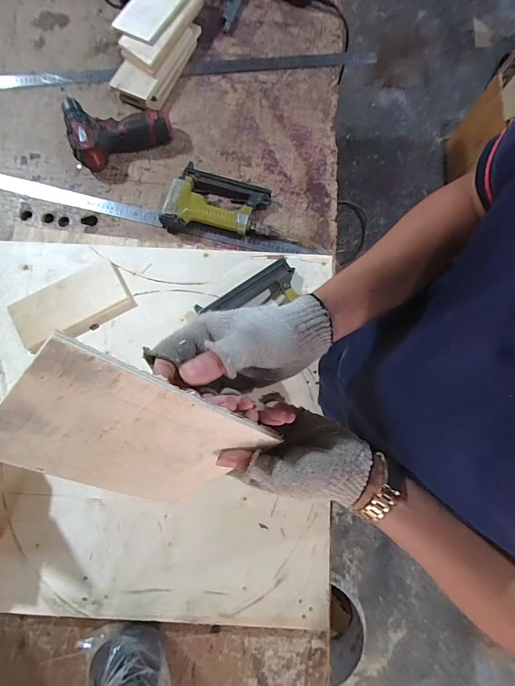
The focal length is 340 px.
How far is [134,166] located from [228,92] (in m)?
0.269

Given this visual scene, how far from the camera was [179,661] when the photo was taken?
0.570 m

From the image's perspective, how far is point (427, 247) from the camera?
354 millimetres

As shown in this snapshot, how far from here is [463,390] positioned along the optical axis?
0.275 m

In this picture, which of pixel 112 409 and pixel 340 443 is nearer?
pixel 112 409

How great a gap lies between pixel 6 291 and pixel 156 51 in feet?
1.894

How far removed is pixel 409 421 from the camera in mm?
336

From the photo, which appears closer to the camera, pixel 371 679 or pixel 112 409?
pixel 112 409

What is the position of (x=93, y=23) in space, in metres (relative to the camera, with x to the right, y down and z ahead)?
(-0.372, -0.726, 0.782)

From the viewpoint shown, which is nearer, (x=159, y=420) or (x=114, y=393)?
(x=114, y=393)

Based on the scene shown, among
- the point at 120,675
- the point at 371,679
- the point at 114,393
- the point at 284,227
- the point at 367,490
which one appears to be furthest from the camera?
the point at 371,679

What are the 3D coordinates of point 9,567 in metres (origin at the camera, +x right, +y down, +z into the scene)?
(-0.399, 0.362, 0.554)

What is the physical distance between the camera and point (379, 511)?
1.062 feet

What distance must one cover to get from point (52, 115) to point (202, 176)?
1.225 ft

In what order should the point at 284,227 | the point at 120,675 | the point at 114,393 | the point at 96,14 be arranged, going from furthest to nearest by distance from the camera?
the point at 96,14, the point at 284,227, the point at 120,675, the point at 114,393

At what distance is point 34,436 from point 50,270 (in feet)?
1.564

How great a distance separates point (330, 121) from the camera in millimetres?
732

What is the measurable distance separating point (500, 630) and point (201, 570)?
1.374 ft

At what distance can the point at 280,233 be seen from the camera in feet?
2.247

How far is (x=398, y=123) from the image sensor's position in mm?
1522

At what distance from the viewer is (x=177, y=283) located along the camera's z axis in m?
0.648

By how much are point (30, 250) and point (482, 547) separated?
808mm

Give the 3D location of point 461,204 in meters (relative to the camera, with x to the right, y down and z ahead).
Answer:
(0.206, -0.140, 0.349)
